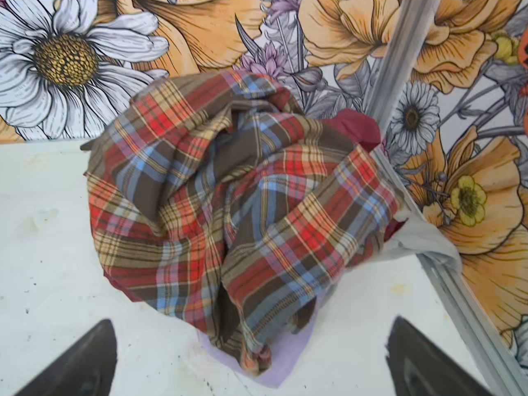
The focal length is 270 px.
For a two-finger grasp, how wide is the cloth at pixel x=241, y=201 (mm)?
237mm
